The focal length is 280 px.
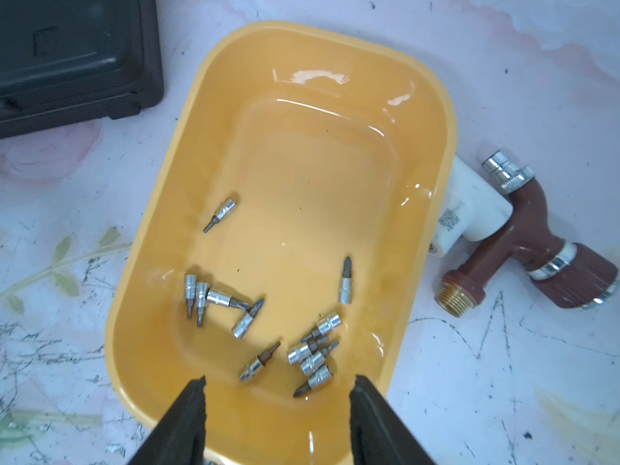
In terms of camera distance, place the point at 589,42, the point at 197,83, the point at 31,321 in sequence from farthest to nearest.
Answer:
the point at 589,42 > the point at 31,321 > the point at 197,83

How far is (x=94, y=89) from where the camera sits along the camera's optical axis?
19.2 cm

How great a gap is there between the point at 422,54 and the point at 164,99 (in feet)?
0.74

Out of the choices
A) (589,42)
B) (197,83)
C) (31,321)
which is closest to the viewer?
(197,83)

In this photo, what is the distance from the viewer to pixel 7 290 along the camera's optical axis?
21.8 cm

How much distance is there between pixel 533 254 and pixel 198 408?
0.23 metres

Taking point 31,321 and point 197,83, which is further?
point 31,321

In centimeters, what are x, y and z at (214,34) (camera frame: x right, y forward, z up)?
(-8.8, 24.8, 16.8)

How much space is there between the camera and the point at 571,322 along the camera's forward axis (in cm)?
23.3

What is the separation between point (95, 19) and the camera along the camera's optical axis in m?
0.18

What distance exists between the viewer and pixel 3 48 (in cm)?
17.3

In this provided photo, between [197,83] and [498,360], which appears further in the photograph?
[498,360]

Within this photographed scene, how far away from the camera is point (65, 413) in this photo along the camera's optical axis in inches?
8.30

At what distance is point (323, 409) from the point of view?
0.20 m

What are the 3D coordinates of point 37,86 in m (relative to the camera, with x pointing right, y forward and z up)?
(-0.194, 0.178, 0.097)

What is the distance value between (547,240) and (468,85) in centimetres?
12.6

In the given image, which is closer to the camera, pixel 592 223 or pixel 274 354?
pixel 274 354

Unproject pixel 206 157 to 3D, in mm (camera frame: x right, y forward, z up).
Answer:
(-79, 205, 53)

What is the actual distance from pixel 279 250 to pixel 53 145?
228 millimetres

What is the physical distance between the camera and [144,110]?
9.40 inches

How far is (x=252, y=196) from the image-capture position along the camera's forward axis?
9.08 inches

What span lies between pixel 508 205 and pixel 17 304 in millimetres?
394

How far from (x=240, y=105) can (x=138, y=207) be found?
0.12 m
